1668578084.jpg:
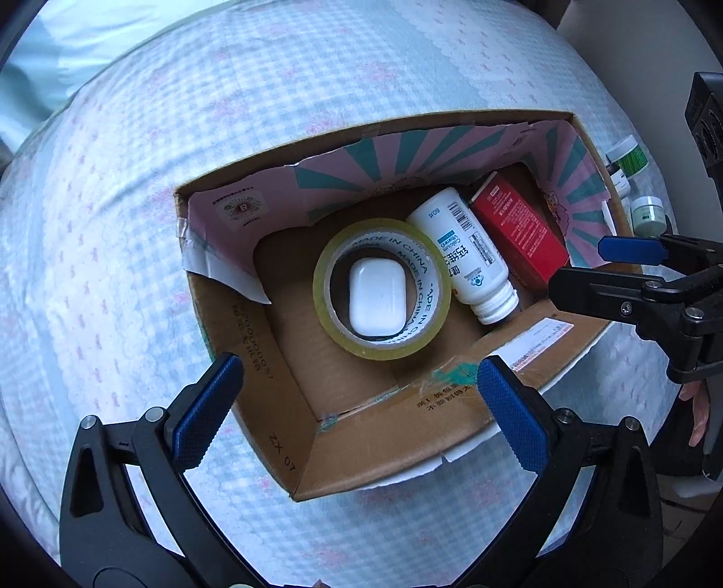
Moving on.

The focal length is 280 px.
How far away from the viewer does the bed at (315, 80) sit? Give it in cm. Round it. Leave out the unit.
24
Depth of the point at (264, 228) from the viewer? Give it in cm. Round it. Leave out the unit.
19
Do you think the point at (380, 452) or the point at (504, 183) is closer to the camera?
point at (380, 452)
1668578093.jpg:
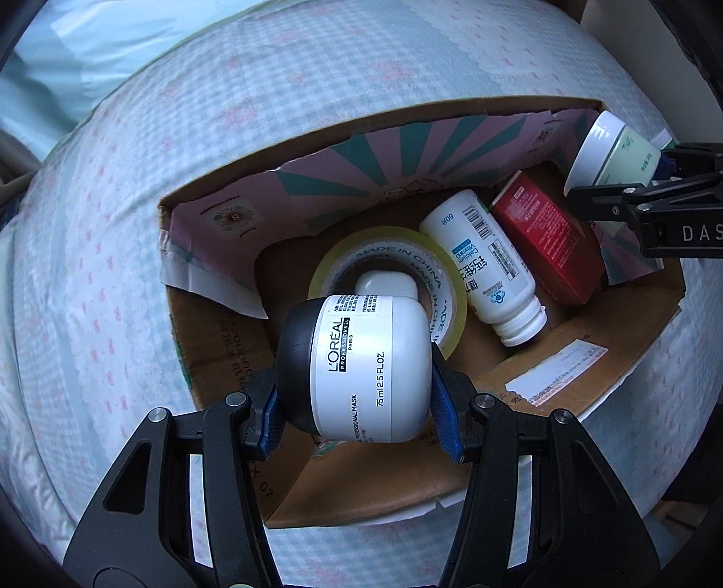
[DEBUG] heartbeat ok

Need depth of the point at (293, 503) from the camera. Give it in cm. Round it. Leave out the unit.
10
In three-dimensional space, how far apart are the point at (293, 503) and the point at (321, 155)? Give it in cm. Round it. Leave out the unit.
17
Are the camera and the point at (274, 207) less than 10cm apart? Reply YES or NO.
NO
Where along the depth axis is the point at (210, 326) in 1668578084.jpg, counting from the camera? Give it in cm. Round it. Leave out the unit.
11
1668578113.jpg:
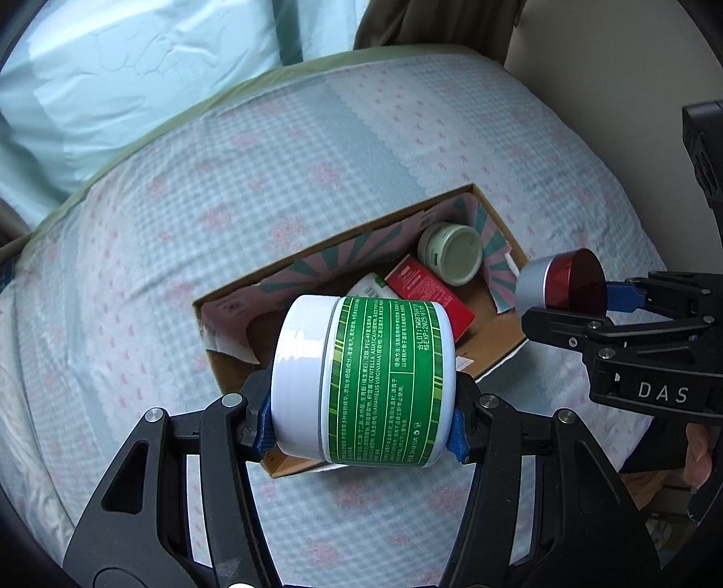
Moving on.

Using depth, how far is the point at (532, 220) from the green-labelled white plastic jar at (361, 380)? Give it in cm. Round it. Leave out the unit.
43
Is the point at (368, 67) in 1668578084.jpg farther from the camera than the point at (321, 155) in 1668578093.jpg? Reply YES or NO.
YES
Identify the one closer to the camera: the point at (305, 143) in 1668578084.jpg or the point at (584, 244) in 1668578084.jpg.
point at (305, 143) in 1668578084.jpg
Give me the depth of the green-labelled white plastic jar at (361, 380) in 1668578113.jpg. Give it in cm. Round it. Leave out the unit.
7
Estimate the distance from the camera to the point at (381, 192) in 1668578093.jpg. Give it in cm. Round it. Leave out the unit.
18
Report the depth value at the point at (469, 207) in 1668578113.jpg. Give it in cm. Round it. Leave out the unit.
30
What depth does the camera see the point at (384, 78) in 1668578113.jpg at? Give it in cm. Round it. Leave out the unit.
47
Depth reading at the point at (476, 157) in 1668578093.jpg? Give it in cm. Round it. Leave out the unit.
17
